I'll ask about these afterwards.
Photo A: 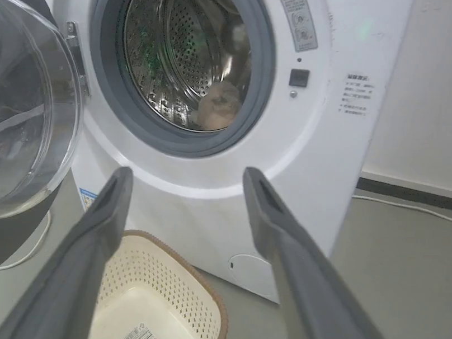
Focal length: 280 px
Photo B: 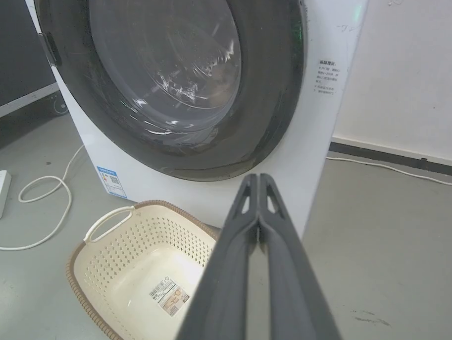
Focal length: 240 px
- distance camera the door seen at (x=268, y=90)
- ~33.2 cm
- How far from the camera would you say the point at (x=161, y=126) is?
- ~52.5 cm
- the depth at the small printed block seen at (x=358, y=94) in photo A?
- ~33.7 cm
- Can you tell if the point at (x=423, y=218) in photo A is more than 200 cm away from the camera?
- no
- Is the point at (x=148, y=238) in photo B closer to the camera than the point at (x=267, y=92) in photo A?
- no
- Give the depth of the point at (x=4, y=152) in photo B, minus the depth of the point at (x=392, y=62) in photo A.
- 77.2 cm
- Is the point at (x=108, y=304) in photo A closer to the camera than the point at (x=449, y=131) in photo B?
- yes
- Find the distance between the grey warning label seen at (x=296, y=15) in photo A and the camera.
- ~33.4 cm
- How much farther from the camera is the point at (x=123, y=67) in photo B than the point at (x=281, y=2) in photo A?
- 17.3 cm
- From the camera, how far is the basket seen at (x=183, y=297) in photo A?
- ~54.3 cm
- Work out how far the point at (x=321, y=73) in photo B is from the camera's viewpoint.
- ~33.0 cm
